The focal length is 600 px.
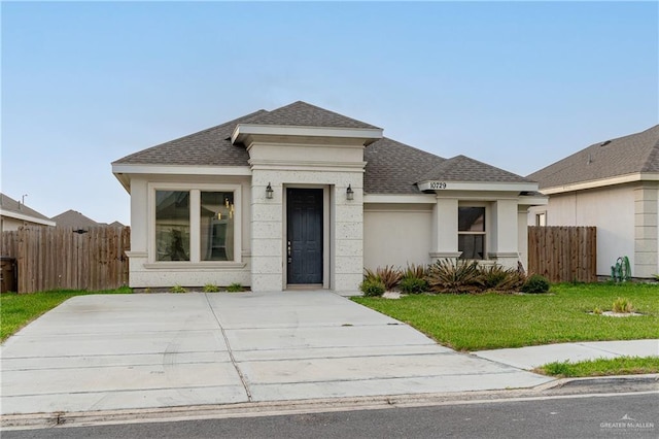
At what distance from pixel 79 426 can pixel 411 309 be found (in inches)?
323

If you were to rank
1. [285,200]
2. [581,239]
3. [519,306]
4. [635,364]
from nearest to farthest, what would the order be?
1. [635,364]
2. [519,306]
3. [285,200]
4. [581,239]

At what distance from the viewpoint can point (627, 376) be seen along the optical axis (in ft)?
24.6

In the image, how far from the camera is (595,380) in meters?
7.40

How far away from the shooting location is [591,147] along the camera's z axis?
86.8 feet

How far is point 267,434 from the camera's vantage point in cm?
566

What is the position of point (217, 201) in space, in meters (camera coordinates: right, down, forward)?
(-3.18, -0.51, 17.06)

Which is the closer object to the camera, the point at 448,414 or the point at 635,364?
the point at 448,414

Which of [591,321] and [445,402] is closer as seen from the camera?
[445,402]

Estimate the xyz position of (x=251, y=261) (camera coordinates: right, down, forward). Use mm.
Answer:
(-2144, 1150, 16531)

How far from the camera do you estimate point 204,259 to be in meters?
17.0

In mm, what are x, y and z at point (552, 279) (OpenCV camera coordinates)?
(7618, 2059, 20484)

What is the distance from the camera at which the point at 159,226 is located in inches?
657

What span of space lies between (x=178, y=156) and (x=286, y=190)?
3.15m

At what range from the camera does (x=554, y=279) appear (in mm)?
20516

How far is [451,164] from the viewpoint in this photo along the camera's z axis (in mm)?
18453

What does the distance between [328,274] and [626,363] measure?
10.1 m

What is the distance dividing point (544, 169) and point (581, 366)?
2146 cm

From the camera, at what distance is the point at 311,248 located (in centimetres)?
1738

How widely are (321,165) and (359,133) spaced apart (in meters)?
1.36

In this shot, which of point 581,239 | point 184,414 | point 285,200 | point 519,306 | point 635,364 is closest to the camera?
point 184,414

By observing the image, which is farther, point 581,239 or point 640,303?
point 581,239

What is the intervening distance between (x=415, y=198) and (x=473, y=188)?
5.58 ft
